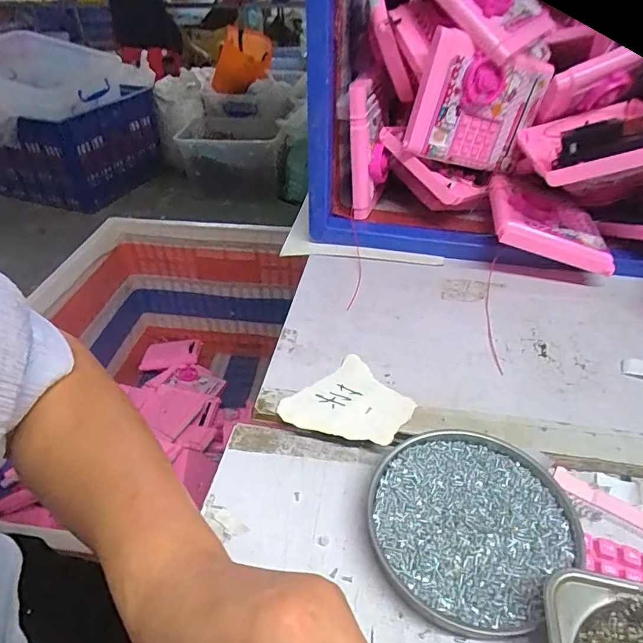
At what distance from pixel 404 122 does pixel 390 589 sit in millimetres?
533

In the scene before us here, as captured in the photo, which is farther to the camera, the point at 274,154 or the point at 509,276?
the point at 274,154

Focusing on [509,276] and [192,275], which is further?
[192,275]

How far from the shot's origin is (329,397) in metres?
0.408

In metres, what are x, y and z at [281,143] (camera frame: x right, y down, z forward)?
(-0.178, -0.800, 2.109)

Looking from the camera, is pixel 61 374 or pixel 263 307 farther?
pixel 263 307

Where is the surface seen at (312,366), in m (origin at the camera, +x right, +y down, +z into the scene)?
(-0.009, 0.042, 0.439)

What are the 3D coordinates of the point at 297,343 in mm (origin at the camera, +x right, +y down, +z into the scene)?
(-24, 22, 466)

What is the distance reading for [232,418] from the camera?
119.0 cm

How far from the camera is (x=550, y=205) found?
1.825 feet

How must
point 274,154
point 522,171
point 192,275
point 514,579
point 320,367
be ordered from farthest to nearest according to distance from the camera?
point 274,154 → point 192,275 → point 522,171 → point 320,367 → point 514,579

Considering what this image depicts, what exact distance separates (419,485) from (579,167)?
33.8 cm

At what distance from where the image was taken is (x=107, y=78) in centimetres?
217.8

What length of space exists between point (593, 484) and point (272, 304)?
3.369 ft

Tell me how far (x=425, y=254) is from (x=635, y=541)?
0.373 metres

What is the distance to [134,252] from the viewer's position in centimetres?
125.8

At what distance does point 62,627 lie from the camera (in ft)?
1.449

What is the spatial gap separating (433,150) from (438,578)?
46.1 centimetres

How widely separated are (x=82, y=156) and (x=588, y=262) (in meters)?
2.281

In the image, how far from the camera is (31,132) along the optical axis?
206.4cm

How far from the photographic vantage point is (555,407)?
40.1 cm

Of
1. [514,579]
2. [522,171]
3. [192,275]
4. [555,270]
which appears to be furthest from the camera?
[192,275]

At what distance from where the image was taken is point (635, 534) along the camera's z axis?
0.325 m
